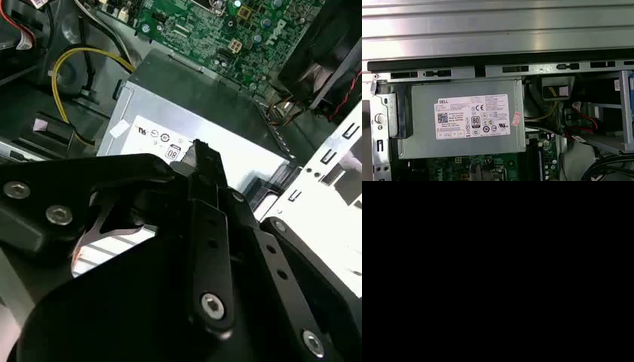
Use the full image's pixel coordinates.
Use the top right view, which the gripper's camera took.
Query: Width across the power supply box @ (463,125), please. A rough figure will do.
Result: I'd estimate 76 millimeters.
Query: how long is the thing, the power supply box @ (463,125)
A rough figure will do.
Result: About 115 millimeters, I think.
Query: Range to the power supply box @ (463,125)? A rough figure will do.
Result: It's 224 millimeters away.
